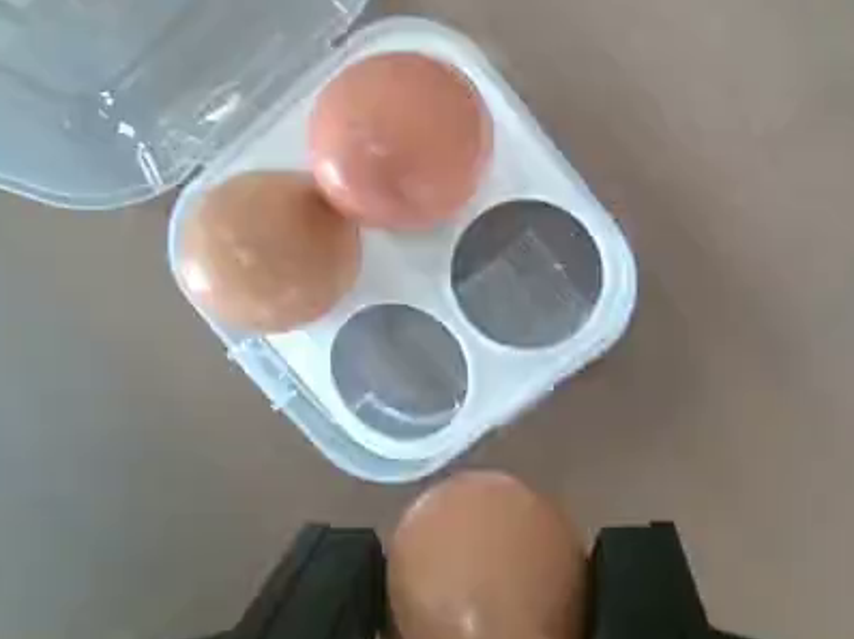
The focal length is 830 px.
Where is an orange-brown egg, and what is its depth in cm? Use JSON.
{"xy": [267, 254], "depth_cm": 19.7}
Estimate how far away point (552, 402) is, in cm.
26.0
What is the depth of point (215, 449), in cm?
27.3
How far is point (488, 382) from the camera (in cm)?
22.8
